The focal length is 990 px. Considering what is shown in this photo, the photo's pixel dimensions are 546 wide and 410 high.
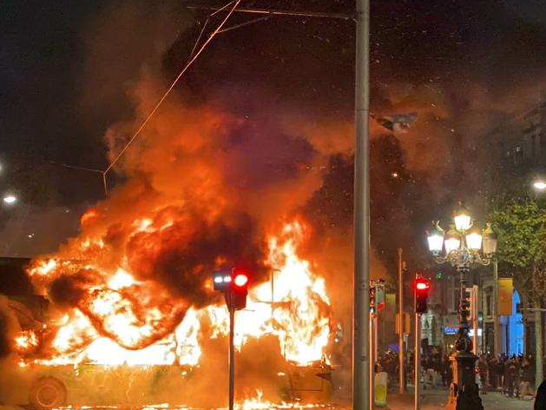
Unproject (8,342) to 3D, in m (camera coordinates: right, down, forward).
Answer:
(-5.99, 3.11, 22.19)

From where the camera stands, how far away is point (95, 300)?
23916mm

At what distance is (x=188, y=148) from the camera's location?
26.2 metres

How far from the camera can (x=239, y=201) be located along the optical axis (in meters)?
26.8

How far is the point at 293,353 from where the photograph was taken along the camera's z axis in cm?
2594

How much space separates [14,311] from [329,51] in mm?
10155

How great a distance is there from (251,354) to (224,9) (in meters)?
10.5

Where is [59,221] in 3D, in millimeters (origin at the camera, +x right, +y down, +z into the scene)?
(-8054, 638, 37053)

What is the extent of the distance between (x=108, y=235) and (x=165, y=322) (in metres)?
2.84

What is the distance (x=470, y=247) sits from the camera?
22.6m

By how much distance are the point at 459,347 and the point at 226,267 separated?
245 inches

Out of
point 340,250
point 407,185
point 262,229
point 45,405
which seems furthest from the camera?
point 407,185

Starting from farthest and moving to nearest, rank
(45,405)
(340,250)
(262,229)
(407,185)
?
1. (407,185)
2. (340,250)
3. (262,229)
4. (45,405)

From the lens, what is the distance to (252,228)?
2679cm

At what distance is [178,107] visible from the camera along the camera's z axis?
25.5 m

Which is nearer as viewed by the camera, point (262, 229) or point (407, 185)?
point (262, 229)

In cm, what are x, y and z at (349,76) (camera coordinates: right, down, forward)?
(200, -336, 2589)

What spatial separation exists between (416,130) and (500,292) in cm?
1434

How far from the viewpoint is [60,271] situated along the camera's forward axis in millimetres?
23209

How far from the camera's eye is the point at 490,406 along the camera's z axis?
93.9 ft

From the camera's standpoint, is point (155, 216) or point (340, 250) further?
point (340, 250)

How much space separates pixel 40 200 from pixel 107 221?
23.4 meters

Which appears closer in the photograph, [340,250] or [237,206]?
[237,206]
